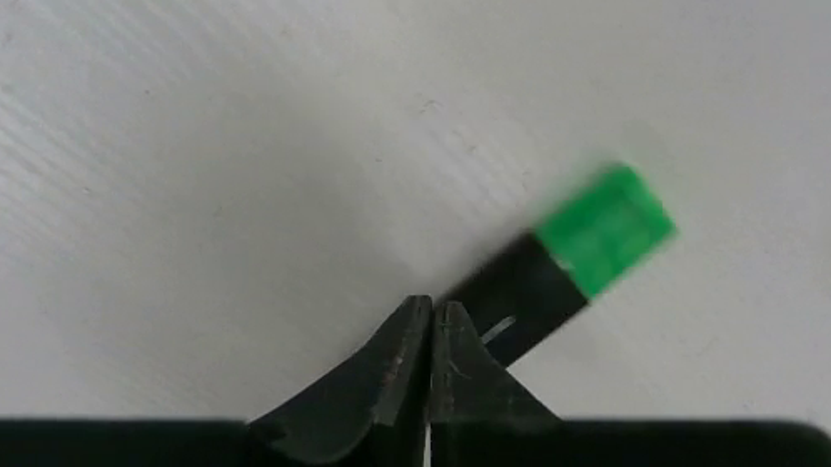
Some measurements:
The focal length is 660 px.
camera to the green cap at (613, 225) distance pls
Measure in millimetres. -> About 180 millimetres
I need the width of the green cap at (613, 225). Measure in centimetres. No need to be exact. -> About 3 centimetres
